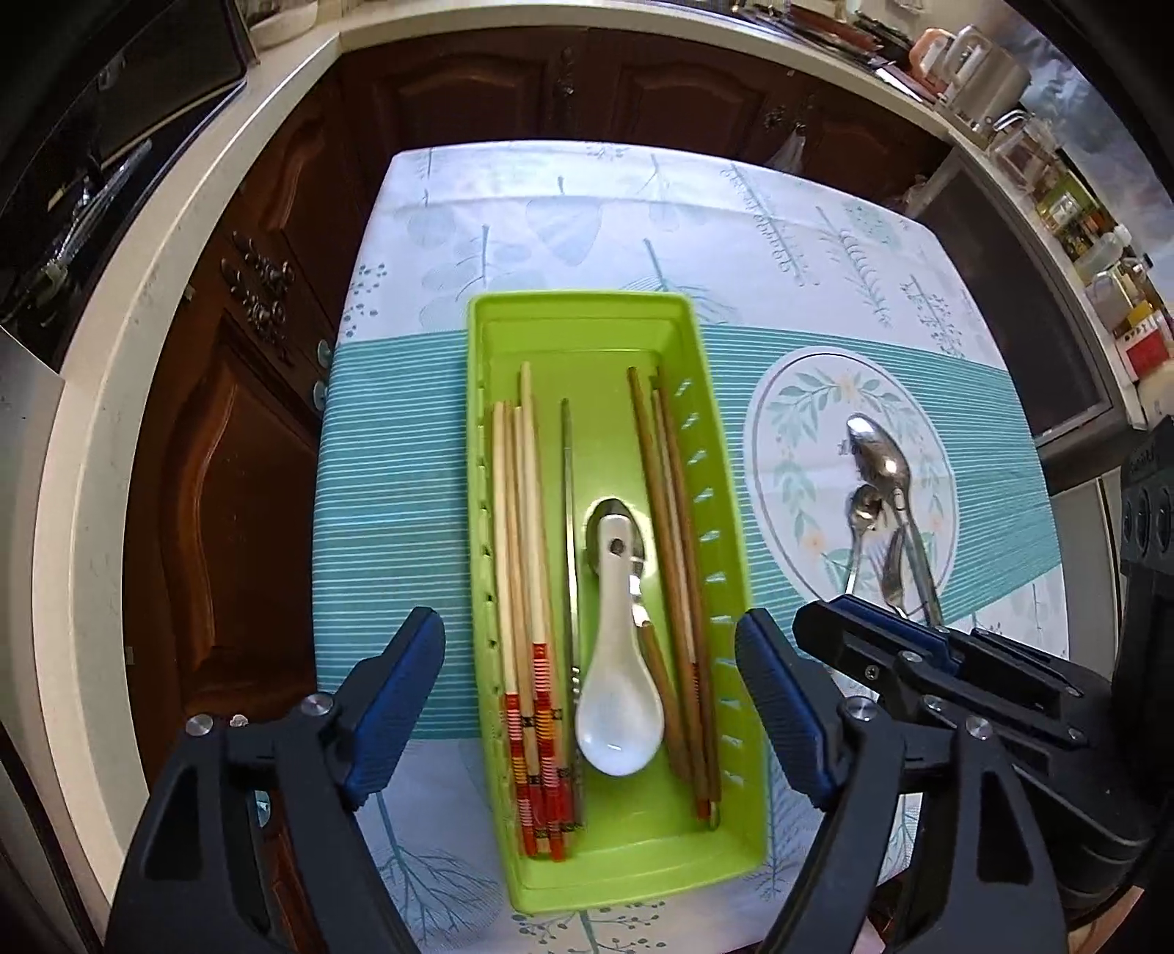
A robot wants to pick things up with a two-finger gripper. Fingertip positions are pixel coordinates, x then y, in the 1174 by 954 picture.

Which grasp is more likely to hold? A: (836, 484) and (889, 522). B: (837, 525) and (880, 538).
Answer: A

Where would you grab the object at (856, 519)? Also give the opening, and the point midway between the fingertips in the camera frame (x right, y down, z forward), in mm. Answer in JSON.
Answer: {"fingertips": [[838, 498], [883, 516]], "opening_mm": 42, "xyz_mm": [179, 6, 252]}

